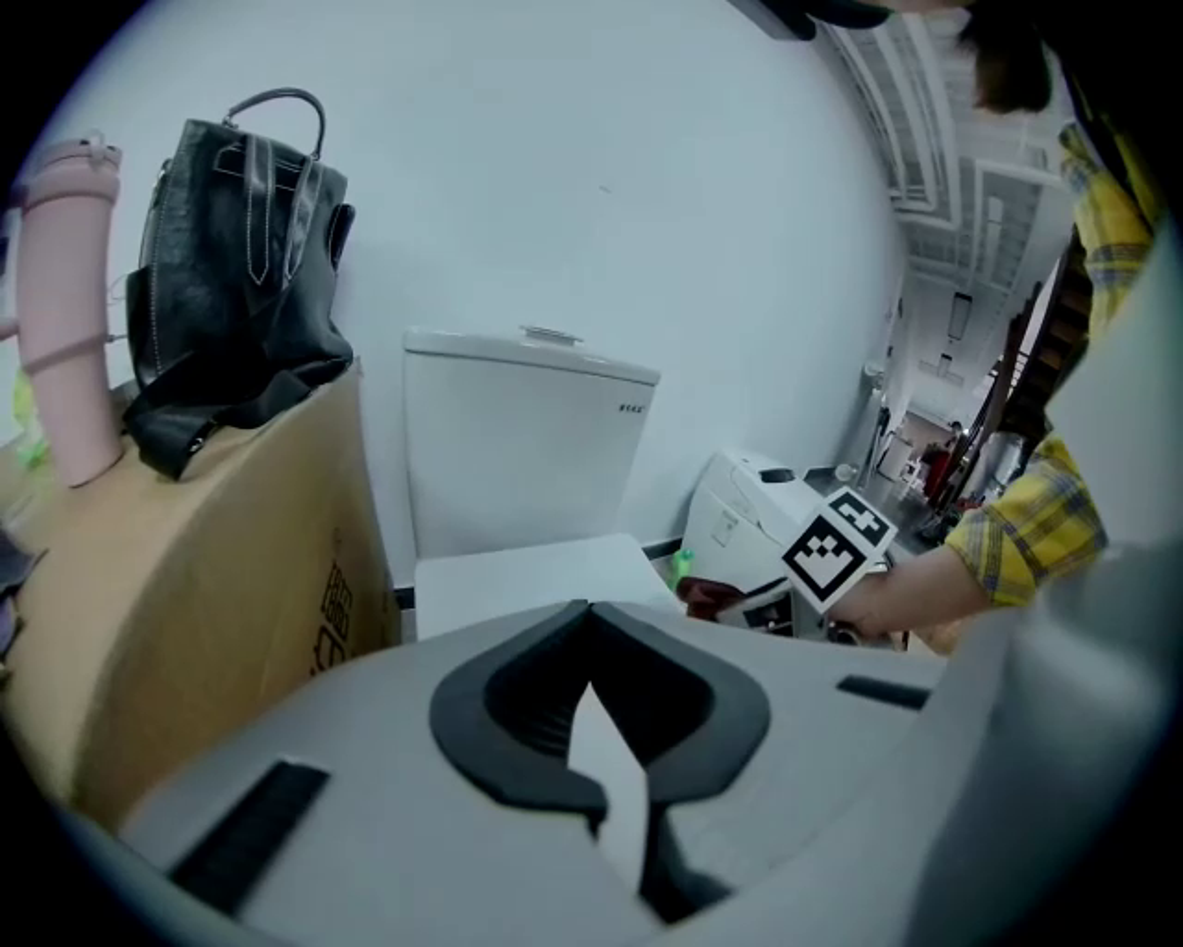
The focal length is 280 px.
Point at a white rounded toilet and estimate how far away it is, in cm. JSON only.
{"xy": [524, 431], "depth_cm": 35.5}
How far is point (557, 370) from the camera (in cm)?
33.4
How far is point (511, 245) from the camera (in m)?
0.393
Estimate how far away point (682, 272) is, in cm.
56.1
